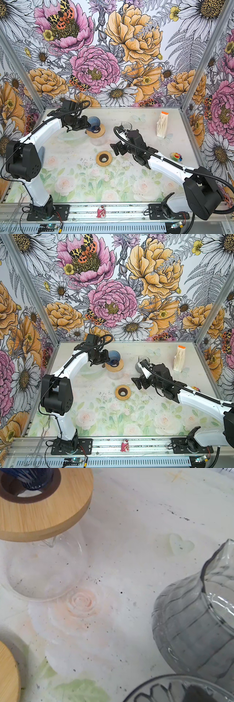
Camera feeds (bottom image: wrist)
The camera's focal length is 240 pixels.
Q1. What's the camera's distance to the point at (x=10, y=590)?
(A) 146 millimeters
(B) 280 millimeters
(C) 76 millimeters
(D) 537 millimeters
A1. B

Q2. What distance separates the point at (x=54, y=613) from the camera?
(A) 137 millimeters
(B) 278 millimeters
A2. B

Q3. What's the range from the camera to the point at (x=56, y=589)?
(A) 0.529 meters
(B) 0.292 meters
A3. B

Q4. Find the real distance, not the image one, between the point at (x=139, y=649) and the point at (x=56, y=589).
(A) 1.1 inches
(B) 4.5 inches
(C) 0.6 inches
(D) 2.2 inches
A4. B

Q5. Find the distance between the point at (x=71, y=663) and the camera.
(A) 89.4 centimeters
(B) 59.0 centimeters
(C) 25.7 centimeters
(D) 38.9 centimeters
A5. C

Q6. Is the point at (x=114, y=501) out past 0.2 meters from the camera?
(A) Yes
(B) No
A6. A

